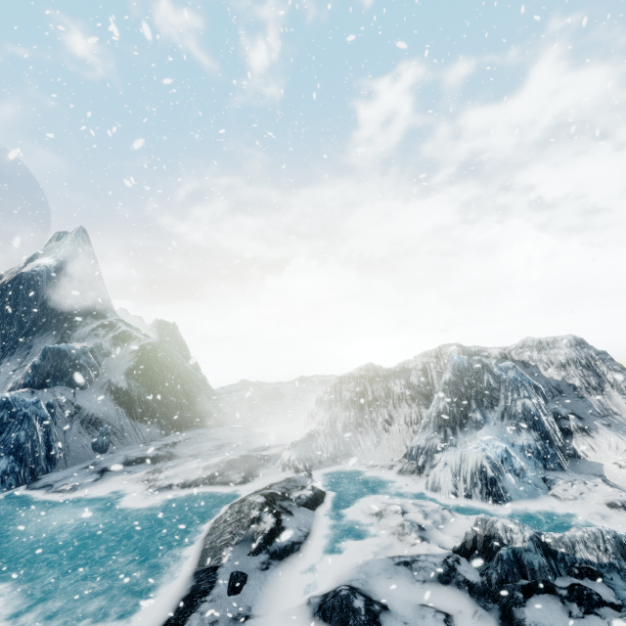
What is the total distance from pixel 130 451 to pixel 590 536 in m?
27.8

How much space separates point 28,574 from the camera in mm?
10172

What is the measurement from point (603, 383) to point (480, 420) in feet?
23.9

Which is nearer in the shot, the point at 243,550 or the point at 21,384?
the point at 243,550

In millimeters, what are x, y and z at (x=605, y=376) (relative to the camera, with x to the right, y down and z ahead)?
(15823, 3408, 16906)

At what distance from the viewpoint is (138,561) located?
10.2m

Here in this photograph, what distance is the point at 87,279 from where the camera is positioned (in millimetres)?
48312

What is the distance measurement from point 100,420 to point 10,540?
15784 millimetres

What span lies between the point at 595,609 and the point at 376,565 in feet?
14.7

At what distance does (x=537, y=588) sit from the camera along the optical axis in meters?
6.39

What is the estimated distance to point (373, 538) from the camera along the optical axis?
9.80 meters

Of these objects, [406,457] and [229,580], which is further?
[406,457]

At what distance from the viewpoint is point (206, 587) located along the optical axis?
8.00 m

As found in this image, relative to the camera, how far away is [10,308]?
1609 inches

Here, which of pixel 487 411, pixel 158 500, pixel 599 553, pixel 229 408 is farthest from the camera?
pixel 229 408

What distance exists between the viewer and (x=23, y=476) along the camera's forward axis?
2016cm

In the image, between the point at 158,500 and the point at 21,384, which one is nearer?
the point at 158,500

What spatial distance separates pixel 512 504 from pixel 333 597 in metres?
7.58

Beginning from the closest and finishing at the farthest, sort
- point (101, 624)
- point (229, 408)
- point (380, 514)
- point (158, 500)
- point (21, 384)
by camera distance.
point (101, 624), point (380, 514), point (158, 500), point (21, 384), point (229, 408)

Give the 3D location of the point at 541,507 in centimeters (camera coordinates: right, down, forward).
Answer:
(775, 659, 1062)

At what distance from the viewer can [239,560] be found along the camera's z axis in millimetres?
8805

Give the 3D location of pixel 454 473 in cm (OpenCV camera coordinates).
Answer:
(560, 638, 1241)

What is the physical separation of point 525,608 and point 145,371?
36.2m
